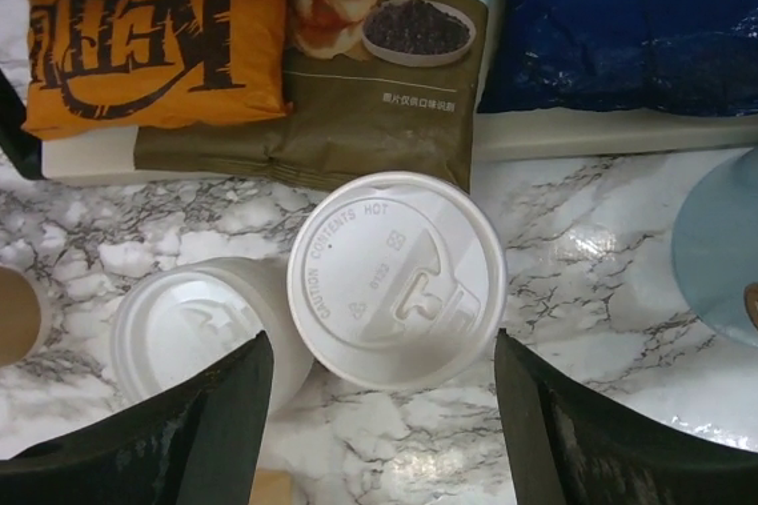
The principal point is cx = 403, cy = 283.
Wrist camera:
the fingertips are the origin. camera axes are x right, y down, z forward. where is the separate white lid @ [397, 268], in inches? -> (0.2, -1.0, 2.1)
What are the components, in inches, of the vector that starts at the fingertips and ends at the light-blue cup? Use camera axes x right, y down, z forward. -> (5.3, -1.6, 1.7)
